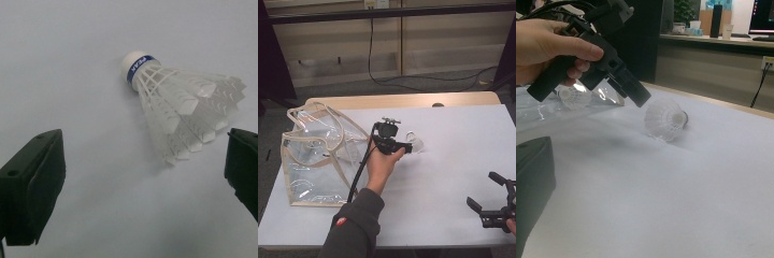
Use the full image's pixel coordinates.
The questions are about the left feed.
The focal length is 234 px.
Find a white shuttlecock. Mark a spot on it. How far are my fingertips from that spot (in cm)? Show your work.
Where the fingertips would meet: pixel (142, 144), depth ~ 11.4 cm
White shuttlecock: pixel (180, 108), depth ~ 11.6 cm
Ahead = object depth - fingertip depth = 11.6 - 11.4 = 0.2 cm
Right of the fingertips ~ 1.9 cm
Down from the fingertips ~ -1.8 cm
Distance = sqrt(ahead**2 + right**2 + down**2) = sqrt(0.2**2 + 1.9**2 + (-1.8)**2) = 2.6 cm
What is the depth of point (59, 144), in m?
0.092
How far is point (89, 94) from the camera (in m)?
0.172
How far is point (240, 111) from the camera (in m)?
0.182
